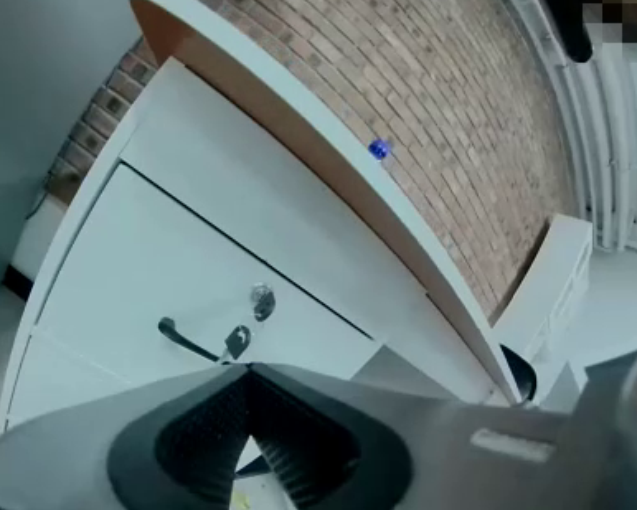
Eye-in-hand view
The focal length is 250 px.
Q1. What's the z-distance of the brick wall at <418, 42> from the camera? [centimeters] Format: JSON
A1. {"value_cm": 75.0}

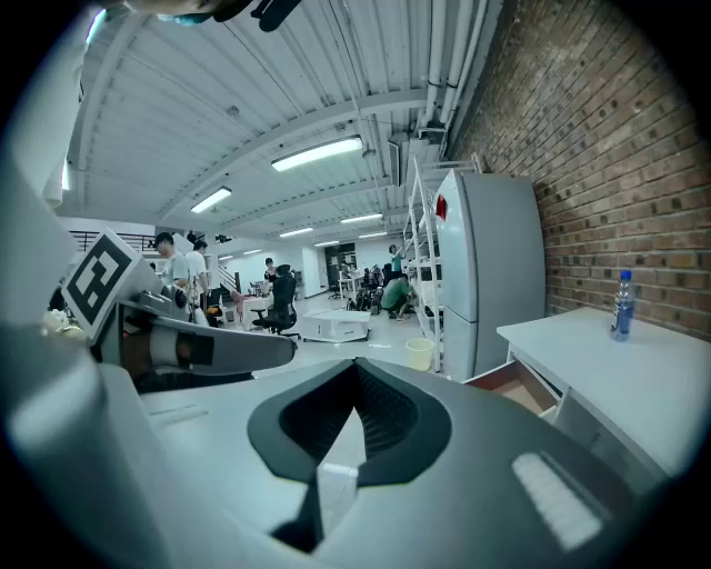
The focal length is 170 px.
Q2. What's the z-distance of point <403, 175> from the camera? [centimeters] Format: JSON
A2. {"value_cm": 265.1}

